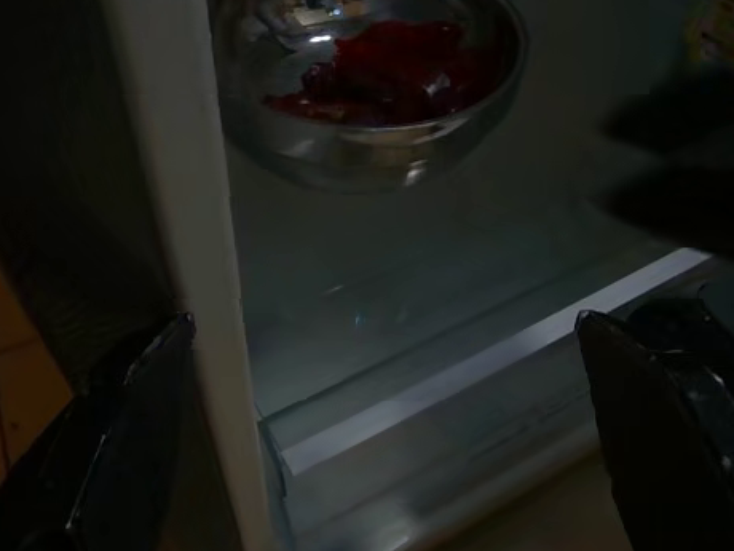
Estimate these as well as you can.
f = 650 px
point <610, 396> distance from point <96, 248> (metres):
0.087
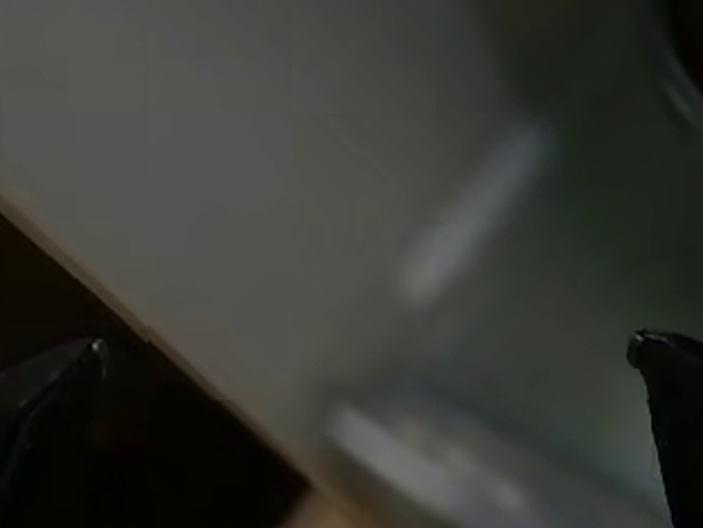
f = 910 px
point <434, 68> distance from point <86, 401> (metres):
0.223
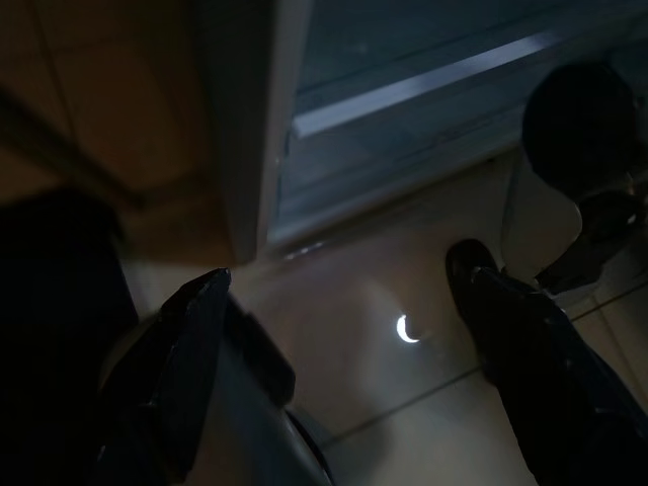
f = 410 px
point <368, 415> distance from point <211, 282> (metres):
0.563
